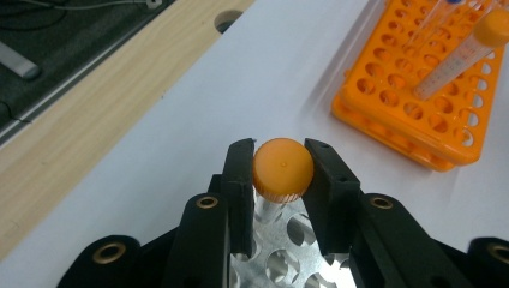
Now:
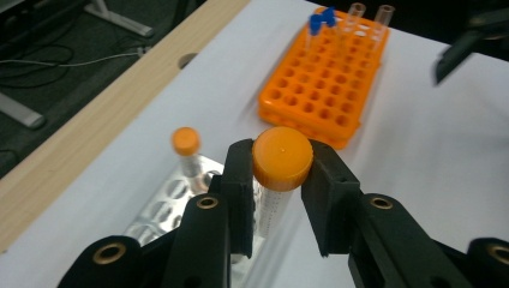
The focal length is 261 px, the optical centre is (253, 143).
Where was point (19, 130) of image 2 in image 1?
[11, 80]
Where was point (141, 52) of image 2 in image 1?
[149, 0]
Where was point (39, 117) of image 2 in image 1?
[33, 66]
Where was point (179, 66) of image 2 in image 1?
[216, 27]
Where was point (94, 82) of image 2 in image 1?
[95, 31]
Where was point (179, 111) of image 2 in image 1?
[220, 92]
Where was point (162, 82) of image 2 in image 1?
[194, 47]
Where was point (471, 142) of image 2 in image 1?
out of view
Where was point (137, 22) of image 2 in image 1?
out of view
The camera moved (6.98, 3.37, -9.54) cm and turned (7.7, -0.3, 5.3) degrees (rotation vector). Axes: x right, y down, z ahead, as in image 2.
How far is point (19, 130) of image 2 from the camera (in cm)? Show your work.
Match in image 1: (11, 80)
Lens distortion: small
Corrected for the turn = (11, 80) rotated by (-7.7, 0.3, -5.3) degrees = (15, 138)
Disparity in y = 138 − 130 = 8 px, too small to triangulate
Depth ≈ 114.0 cm
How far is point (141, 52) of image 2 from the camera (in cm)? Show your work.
Match in image 1: (149, 0)
Lens distortion: small
Corrected for the turn = (149, 0) rotated by (-7.7, 0.3, -5.3) degrees = (146, 52)
Disparity in x = 146 − 141 = 5 px, too small to triangulate
Depth ≈ 140.8 cm
